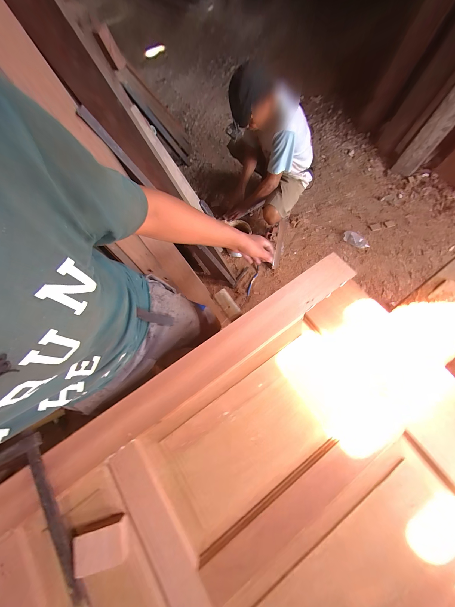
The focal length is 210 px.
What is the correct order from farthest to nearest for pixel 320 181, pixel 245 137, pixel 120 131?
pixel 320 181, pixel 245 137, pixel 120 131

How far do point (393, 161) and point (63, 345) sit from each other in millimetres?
2337

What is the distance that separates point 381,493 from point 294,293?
0.49 metres

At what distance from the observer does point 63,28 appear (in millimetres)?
550

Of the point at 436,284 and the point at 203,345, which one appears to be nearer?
the point at 203,345

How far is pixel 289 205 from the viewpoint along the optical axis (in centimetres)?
132.6

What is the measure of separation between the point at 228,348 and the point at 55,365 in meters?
0.38

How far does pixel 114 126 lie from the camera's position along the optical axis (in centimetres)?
72.8

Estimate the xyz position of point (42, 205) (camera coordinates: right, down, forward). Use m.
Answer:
(-0.147, -0.077, 0.168)

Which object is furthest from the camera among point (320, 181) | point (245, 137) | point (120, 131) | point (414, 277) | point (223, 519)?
point (320, 181)

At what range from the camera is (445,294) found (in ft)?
2.16

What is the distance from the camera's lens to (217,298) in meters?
0.65

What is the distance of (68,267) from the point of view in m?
0.20

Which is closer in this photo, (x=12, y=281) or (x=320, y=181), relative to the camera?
(x=12, y=281)

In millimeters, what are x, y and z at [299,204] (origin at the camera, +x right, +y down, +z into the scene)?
(581, -798, 1717)

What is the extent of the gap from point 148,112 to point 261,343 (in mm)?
1775

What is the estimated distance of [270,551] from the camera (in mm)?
435

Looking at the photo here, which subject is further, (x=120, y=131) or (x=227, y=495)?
(x=120, y=131)

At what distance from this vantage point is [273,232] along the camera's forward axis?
4.615 ft

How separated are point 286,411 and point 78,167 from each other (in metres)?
0.58

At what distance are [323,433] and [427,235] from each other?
1693mm

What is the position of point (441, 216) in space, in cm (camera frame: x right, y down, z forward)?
(151.6, -61.7, 150.5)

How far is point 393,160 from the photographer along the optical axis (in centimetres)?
164.4
